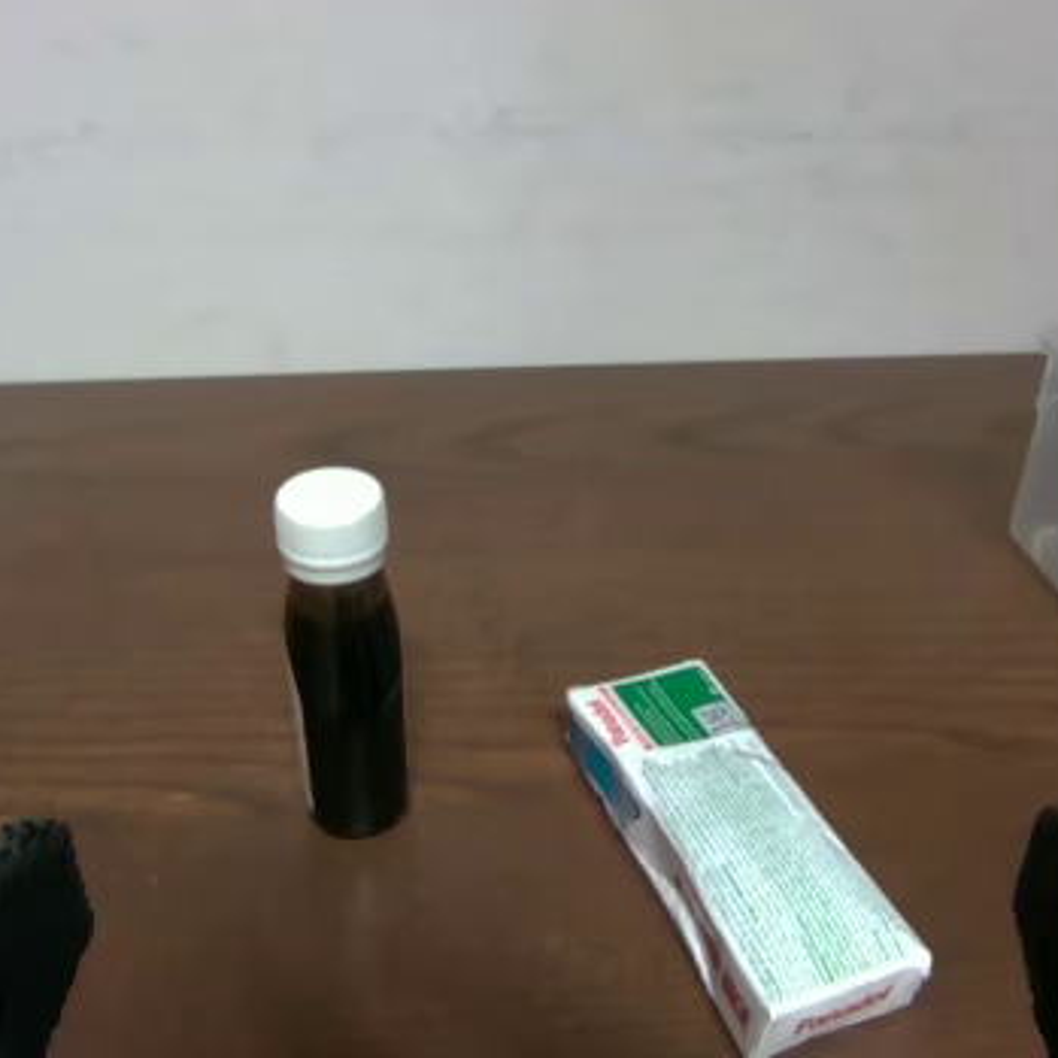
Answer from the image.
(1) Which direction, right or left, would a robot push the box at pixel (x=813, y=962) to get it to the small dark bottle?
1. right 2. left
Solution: 2
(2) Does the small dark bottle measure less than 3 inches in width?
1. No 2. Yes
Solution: 2
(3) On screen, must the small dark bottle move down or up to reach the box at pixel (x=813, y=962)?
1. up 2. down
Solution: 2
